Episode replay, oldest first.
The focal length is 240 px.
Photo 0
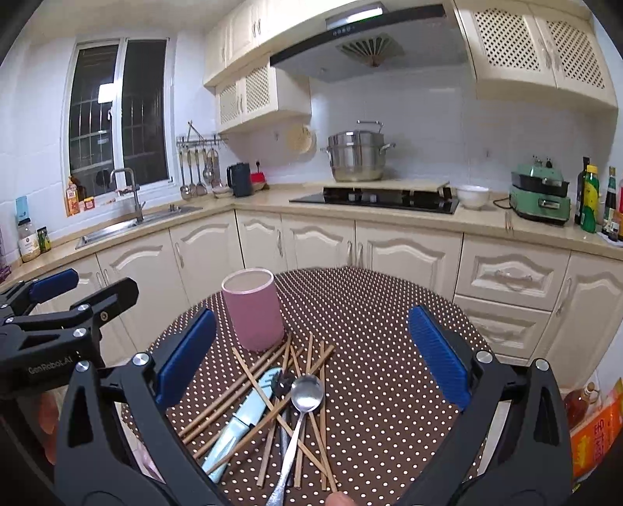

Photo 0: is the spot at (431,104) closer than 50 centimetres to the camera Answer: no
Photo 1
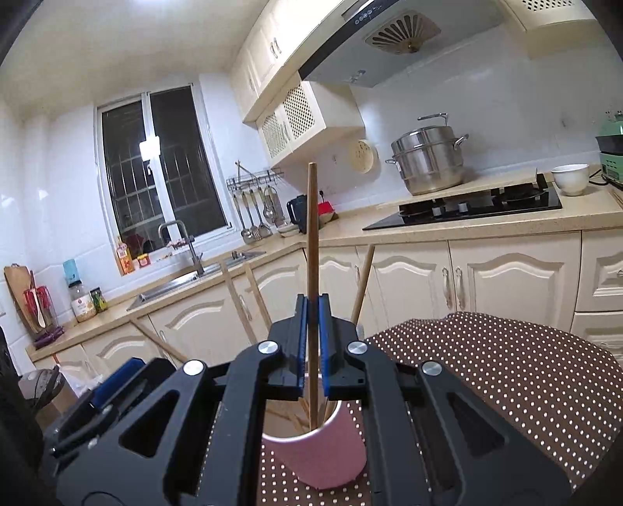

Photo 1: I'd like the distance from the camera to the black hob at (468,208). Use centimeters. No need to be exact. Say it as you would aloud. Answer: sixty-two centimetres
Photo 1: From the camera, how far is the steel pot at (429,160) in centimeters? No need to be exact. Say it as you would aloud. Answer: seventy-eight centimetres
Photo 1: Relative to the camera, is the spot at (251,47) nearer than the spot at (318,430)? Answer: no
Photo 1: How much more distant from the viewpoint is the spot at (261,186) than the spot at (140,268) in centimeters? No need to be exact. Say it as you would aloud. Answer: forty-seven centimetres
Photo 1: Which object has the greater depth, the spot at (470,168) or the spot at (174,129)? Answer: the spot at (174,129)
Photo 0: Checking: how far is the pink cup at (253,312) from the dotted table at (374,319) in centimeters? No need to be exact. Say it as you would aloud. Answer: twenty-one centimetres
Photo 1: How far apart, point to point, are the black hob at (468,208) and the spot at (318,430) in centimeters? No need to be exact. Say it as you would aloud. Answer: seventy-two centimetres
